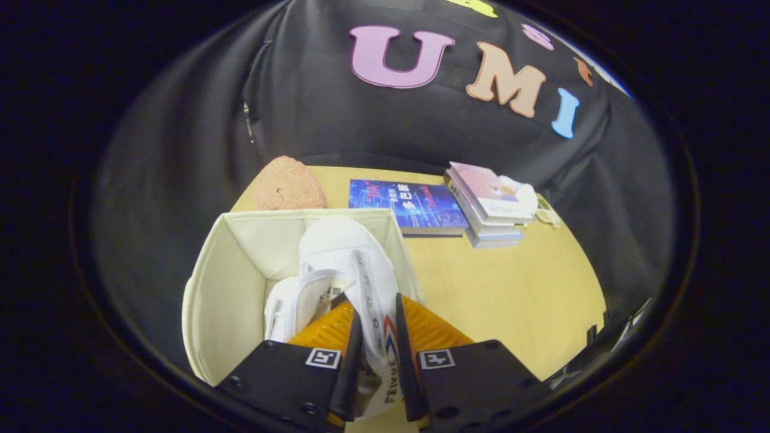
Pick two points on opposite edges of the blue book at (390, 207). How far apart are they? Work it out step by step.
Real size ≈ 26.6 cm
Opposite edges: (347, 204), (463, 213)
Apparent size = √((463 - 347)² + (213 - 204)²) = 116 px
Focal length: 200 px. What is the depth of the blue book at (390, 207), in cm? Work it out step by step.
Depth = focal length × real size / apparent size = 200 × 26.6 / 116 = 45.9 cm
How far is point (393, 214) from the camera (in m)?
0.21
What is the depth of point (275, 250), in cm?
22.7
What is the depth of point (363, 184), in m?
0.47
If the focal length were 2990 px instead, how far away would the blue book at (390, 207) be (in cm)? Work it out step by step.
Depth = focal length × real size / apparent size = 2990 × 26.6 / 116 = 685.6 cm
